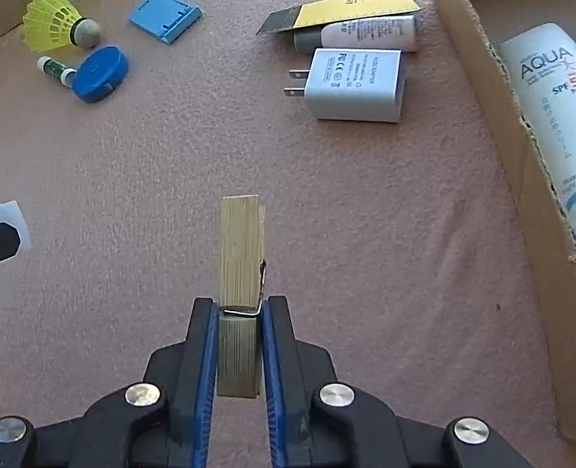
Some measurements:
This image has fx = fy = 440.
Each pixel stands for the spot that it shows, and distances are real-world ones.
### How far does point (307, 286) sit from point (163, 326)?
~7.6 centimeters.

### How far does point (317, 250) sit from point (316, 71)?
~9.0 centimeters.

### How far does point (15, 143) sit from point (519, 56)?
~38.1 centimeters.

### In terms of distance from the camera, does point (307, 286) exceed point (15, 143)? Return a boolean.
False

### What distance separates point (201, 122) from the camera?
~25.5 centimeters.

